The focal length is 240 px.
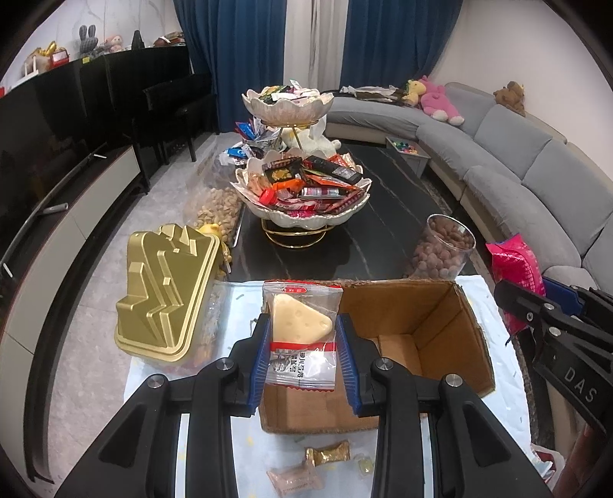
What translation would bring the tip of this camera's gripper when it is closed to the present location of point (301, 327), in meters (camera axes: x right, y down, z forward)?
(-0.001, -0.002, -0.017)

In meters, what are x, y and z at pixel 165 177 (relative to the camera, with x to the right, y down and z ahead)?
(-1.065, -0.640, 1.511)

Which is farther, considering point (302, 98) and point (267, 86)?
point (267, 86)

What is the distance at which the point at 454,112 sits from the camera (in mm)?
1494

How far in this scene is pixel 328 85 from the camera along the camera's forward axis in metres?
1.93

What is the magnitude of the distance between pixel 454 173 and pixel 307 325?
1469 mm

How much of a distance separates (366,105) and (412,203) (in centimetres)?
134.2

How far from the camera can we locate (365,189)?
1.475ft

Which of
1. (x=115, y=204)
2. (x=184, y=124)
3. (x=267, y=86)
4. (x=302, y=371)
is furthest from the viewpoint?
(x=267, y=86)

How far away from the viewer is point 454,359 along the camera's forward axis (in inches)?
9.30

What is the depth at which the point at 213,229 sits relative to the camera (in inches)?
15.81

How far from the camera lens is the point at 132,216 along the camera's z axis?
1.20 meters

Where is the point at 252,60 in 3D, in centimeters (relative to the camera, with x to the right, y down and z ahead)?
(-49.0, -189.4, 160.0)

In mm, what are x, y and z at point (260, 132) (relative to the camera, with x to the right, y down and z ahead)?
(-151, -446, 730)

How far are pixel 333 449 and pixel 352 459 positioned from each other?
0.03m

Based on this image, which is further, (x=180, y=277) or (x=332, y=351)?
(x=180, y=277)

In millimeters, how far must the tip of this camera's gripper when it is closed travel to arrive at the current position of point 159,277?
200

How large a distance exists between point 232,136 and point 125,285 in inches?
71.02

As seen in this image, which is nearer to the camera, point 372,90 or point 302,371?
point 302,371

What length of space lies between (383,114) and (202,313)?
1815 millimetres

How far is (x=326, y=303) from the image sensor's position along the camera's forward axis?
0.403 feet

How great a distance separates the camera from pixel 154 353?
0.22m

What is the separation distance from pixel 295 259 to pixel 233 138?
6.658 feet

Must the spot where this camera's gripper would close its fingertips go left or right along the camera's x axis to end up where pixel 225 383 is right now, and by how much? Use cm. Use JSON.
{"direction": "left", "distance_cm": 2.6}

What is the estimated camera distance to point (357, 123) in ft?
4.99

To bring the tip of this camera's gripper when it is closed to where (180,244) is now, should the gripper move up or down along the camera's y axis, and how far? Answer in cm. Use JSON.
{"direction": "up", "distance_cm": 5.5}

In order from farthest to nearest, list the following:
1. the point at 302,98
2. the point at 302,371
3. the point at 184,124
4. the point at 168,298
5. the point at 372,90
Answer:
the point at 372,90 → the point at 184,124 → the point at 302,98 → the point at 168,298 → the point at 302,371
